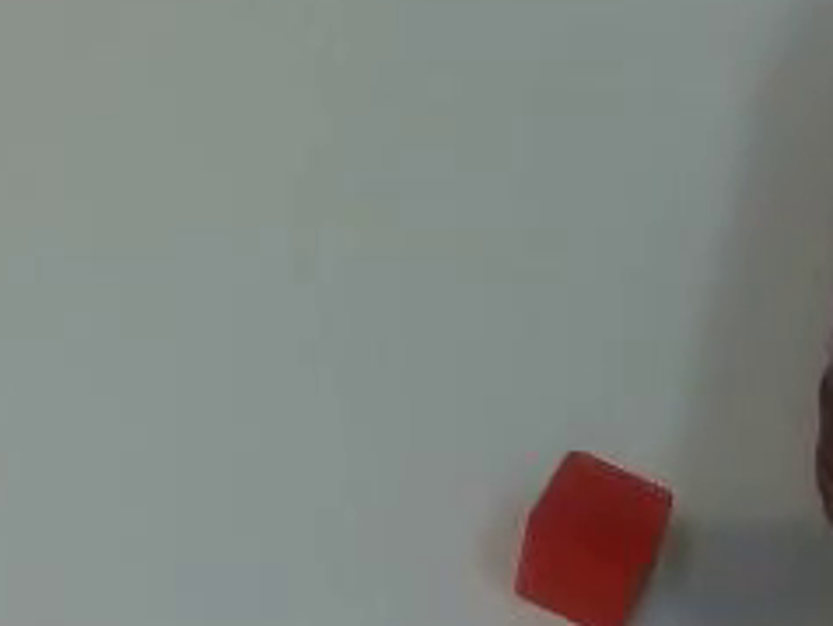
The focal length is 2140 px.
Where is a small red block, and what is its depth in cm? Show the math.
Pixel: (603, 519)
Edges: (557, 615), (624, 468)
Size in the image = √((624 − 557)² + (615 − 468)²) = 162 px
True size ≈ 4.0 cm
Distance from the camera = focal length × true size ÷ size in the image = 2140 × 4.0 ÷ 162 = 52.8 cm
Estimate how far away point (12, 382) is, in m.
0.578
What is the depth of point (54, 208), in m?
0.627
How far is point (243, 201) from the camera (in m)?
0.634
